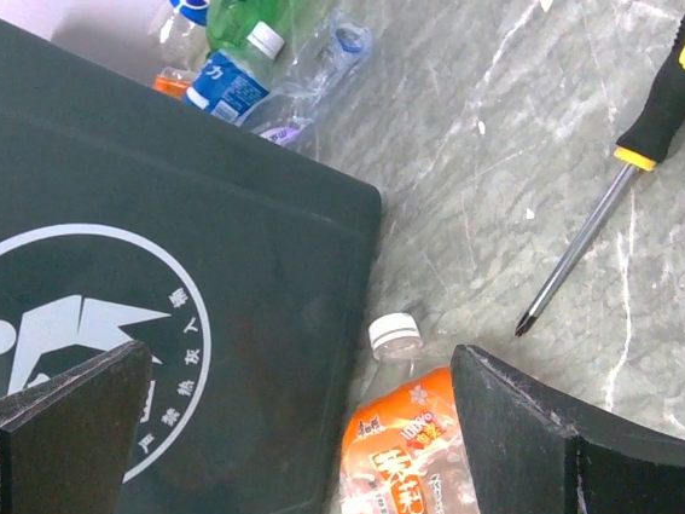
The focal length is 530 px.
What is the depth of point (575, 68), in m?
0.276
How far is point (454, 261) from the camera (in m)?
0.320
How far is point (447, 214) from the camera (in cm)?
32.9
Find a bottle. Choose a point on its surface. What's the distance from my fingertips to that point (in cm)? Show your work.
Where the fingertips would meet: at (300, 354), depth ≈ 14.9 cm
Bottle: at (227, 90), depth ≈ 48.3 cm
Forward = object depth - fingertip depth = 48.3 - 14.9 = 33.4 cm
Right of the fingertips ≈ -8.1 cm
Down from the fingertips ≈ -20.1 cm
Total distance = √(forward² + right² + down²) = √(33.4² + (-8.1)² + (-20.1)²) = 39.8 cm
